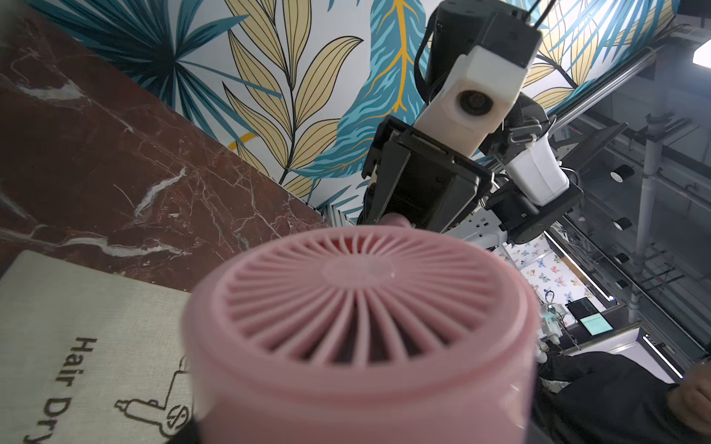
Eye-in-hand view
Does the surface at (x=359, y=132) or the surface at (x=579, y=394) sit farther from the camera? Looks like the surface at (x=579, y=394).
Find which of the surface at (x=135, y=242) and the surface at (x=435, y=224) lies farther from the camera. The surface at (x=135, y=242).
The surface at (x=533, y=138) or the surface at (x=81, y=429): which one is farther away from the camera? The surface at (x=533, y=138) is deeper.
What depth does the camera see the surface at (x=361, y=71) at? The surface at (x=361, y=71) sits about 54.8 centimetres away.
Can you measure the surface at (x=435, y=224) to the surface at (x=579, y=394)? They're about 110.3 centimetres apart.
